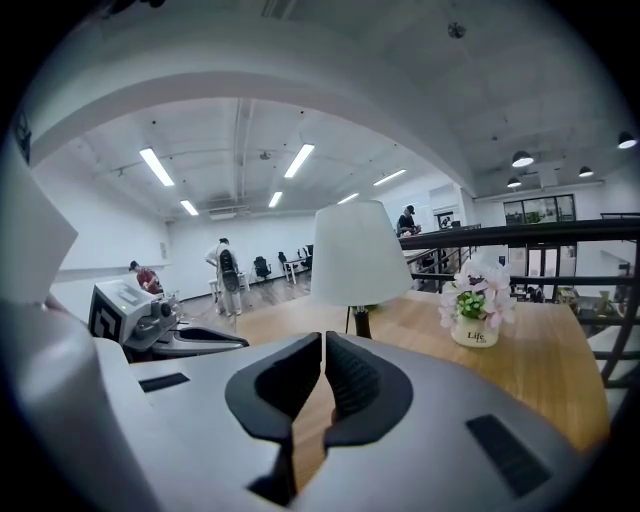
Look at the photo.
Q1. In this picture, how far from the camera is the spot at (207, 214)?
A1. Approximately 494.2 cm.

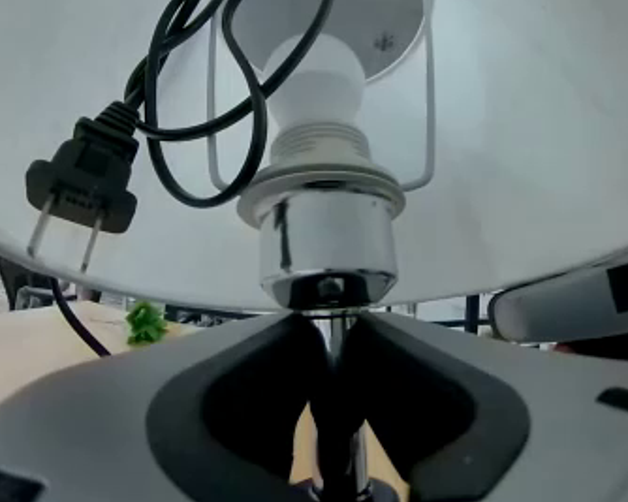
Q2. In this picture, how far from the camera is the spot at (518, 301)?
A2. Approximately 12.9 cm.

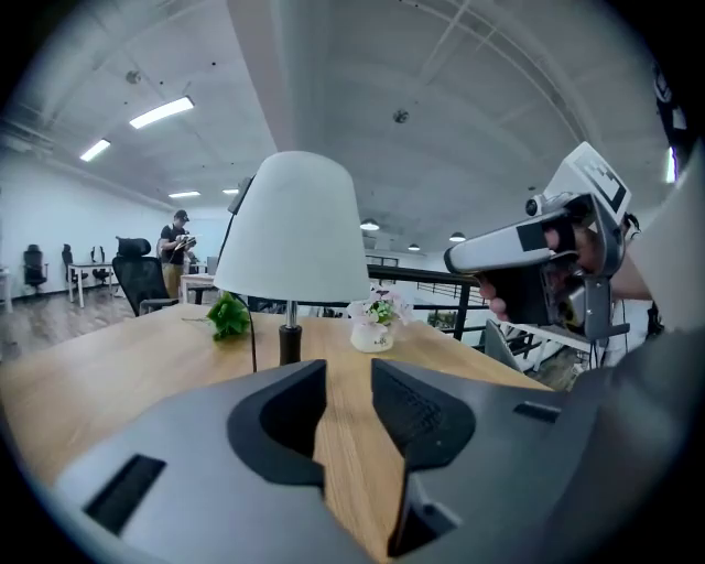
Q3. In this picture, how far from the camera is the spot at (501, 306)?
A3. Approximately 12.6 cm.

